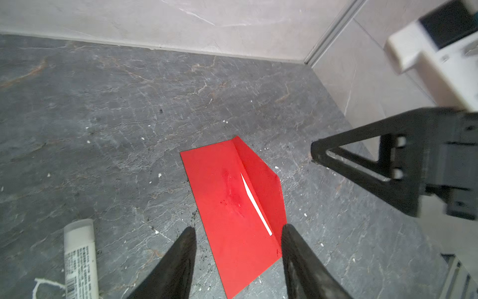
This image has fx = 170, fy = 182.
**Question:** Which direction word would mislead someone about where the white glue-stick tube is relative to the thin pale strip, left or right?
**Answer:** Right.

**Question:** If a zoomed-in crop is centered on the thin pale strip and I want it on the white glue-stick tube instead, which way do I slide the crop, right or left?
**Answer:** Left.

